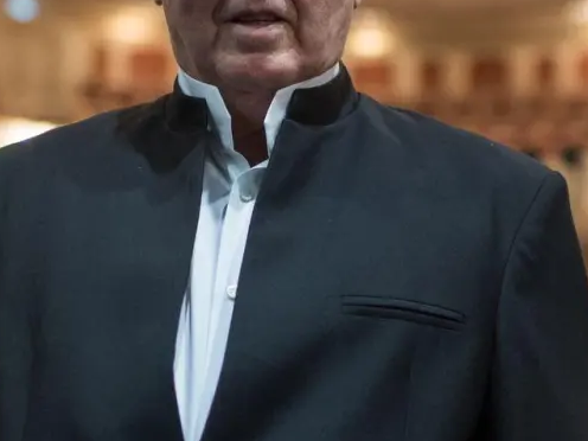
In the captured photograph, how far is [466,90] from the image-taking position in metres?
22.7

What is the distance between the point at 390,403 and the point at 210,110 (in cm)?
44

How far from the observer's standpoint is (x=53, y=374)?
6.56 feet

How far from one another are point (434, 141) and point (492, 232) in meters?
0.17

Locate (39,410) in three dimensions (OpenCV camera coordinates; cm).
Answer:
(-29, 22, 200)

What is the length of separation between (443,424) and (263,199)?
33cm

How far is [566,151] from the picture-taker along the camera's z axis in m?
19.4

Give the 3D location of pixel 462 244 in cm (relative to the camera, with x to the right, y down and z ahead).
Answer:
(20, 3, 201)

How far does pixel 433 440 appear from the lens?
6.38 ft

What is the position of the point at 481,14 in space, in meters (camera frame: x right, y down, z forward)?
(2.44, -2.67, 22.45)

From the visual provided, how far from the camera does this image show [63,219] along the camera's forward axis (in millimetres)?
2093

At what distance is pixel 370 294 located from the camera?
198 cm

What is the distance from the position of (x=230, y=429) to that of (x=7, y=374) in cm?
29

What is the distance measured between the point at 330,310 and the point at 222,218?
219 mm

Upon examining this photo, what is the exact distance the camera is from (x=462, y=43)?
22993 mm

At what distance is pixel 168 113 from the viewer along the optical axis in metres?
2.15

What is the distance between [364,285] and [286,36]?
310 mm

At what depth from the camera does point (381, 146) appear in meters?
2.12
